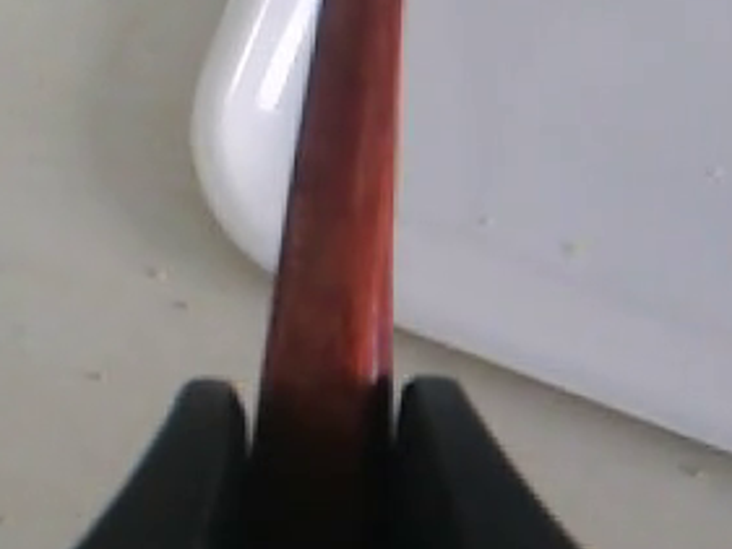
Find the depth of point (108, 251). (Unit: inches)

about 9.7 inches

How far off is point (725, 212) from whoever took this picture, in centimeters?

about 23.2 centimeters

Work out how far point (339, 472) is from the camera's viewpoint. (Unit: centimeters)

about 10.4 centimeters

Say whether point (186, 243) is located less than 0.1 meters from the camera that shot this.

no

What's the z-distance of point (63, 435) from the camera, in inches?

about 9.6 inches

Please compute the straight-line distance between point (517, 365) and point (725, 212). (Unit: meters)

about 0.046 meters

